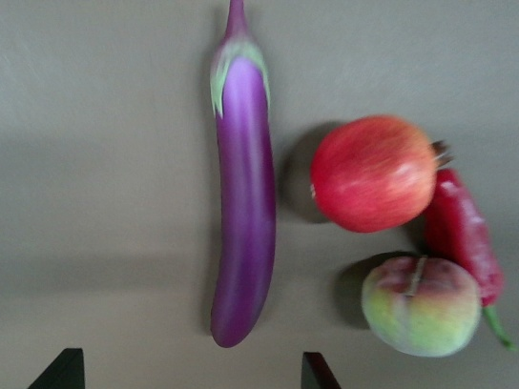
- If the eggplant were stacked directly on top of the apple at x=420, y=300, which way would the eggplant have to shift sideways in the image: left or right?
(A) left
(B) right
- B
- Scanning this photo from bottom to top, which do you reach first, the apple or the chili pepper at x=456, y=226?
(A) the chili pepper
(B) the apple
- B
- With a dark bar growing down from the image's top, would the apple stay uncovered longer than the eggplant?
(A) yes
(B) no
- A
- A horizontal scan of the image sees the apple before the eggplant. At which edge, left or right, does the scan finish?
(A) right
(B) left
- B
- In a NumPy image array indexed as img[row, col] with row 0 at the top, is the row index of the chili pepper at x=456, y=226 smaller than that of the eggplant?
(A) no
(B) yes
- A
